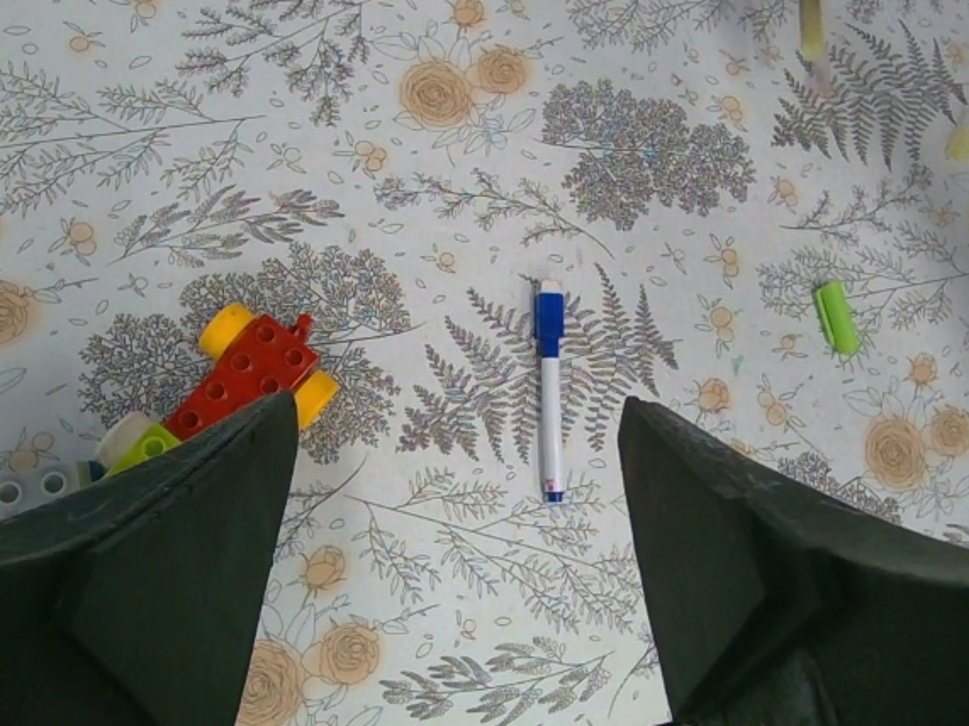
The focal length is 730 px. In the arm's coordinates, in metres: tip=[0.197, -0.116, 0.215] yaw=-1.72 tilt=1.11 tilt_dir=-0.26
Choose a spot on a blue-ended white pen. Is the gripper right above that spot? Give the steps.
Blue-ended white pen: at (548, 297)
Going straight down, the gripper lands at: (365, 460)
Error right in the image ≈ 0.090 m
Error up in the image ≈ 0.082 m
Image right, in the arm's axes = (cos(yaw), sin(yaw)) = (cos(-1.72), sin(-1.72)) = (-0.149, -0.989)
Image up, in the arm's axes = (-sin(yaw), cos(yaw)) = (0.989, -0.149)
Move = error right · image right + error up · image up = 0.090 · (-0.149, -0.989) + 0.082 · (0.989, -0.149) = (0.068, -0.101) m
Goal = tip + move = (0.197, -0.116) + (0.068, -0.101) = (0.265, -0.217) m
Distance to move = √(0.068² + (-0.101)²) = 0.122 m
Lined up (within 0.02 m)? 0.122 ≥ 0.02, so no
